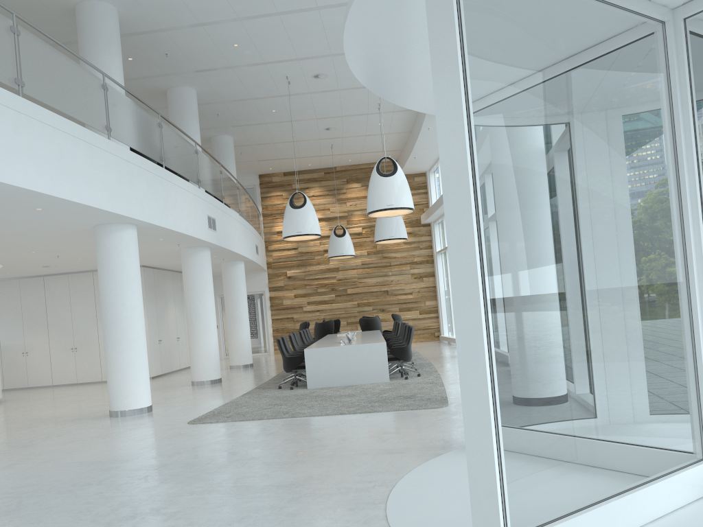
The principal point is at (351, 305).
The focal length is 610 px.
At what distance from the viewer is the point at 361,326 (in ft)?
59.2

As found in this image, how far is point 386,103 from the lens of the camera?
15944mm

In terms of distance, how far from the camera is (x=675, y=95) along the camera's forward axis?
2.15 metres

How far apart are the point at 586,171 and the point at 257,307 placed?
2087cm

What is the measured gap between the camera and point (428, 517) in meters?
3.89

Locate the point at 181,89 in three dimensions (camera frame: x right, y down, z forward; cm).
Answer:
(-380, -483, 1360)

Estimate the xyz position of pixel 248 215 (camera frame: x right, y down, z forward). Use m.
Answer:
(-3.09, -2.72, 18.31)

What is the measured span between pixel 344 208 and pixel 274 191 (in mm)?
2713

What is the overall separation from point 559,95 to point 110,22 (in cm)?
966

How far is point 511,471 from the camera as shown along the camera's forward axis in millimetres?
2621

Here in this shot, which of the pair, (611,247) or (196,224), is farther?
(196,224)

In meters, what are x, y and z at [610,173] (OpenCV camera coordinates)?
(0.97, -0.49, 2.27)

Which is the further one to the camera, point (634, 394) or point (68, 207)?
point (68, 207)

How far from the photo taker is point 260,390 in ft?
37.6

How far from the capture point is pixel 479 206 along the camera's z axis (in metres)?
2.66

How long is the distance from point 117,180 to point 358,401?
4.87 meters

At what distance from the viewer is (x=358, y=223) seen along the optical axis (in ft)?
73.2

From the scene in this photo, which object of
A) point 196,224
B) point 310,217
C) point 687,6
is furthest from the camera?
point 310,217

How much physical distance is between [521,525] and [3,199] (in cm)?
732

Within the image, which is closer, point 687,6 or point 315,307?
point 687,6

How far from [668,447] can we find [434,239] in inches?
788

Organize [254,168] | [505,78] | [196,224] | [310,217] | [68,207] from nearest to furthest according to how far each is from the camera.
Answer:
[505,78]
[68,207]
[196,224]
[310,217]
[254,168]

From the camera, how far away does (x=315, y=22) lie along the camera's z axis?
36.7ft
